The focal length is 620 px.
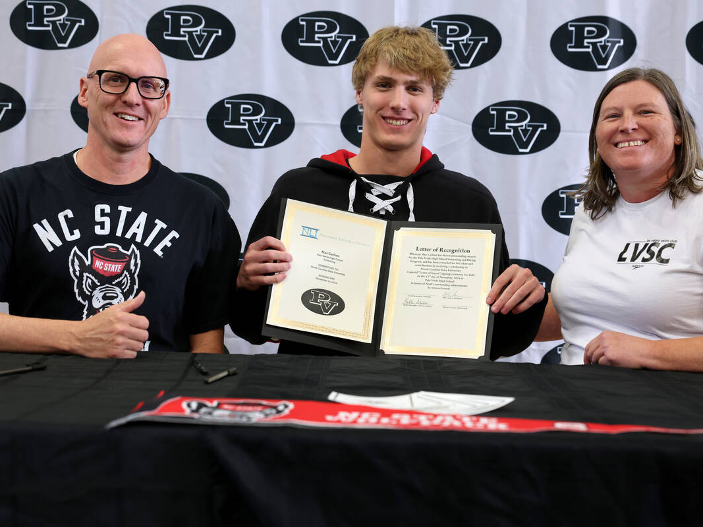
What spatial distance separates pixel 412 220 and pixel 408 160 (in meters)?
0.24

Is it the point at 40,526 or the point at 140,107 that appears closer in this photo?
the point at 40,526

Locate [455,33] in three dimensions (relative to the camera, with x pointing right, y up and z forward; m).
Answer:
(0.51, 1.12, 3.01)

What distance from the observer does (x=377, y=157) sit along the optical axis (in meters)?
2.19

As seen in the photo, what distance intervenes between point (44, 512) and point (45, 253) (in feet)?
3.76

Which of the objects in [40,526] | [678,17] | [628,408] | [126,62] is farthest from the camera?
[678,17]

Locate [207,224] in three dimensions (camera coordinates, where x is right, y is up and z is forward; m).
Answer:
(-0.48, 0.13, 2.06)

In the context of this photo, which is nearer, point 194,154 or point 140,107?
point 140,107

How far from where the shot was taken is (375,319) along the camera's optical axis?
1.73m

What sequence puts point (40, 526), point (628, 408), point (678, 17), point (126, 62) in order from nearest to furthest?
point (40, 526) → point (628, 408) → point (126, 62) → point (678, 17)

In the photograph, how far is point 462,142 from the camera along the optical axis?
303cm

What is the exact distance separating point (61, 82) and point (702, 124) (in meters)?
3.12

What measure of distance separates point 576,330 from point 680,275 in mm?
338

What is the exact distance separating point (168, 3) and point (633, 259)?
2.43 m

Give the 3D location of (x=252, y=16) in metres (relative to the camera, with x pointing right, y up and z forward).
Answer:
(-0.48, 1.20, 3.01)

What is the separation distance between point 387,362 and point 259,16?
2170 mm

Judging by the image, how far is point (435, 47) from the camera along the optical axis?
2126 mm

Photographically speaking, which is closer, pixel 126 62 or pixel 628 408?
pixel 628 408

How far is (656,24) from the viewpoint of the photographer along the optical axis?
3005mm

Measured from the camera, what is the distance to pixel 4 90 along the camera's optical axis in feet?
9.87

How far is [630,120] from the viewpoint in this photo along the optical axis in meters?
1.93

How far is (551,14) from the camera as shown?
2.99 m

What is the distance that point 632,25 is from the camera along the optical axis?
3.00m
